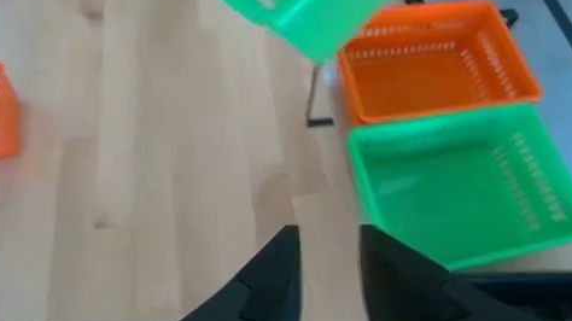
Query: If something struck the orange basket near column 437, row 59 on its right as seen in the photo, would the orange basket near column 437, row 59 move toward the middle or the edge of the frame?
Result: The middle
Query: Pushing the orange basket near column 437, row 59 from its right side in the image, would it travel toward the middle or the edge of the photo?
Result: The middle
Query: In normalised coordinates running from -1 at the right edge to +1 at the left edge, is the black basket near column 561, row 297's horizontal coordinate positive or negative?
Result: Negative
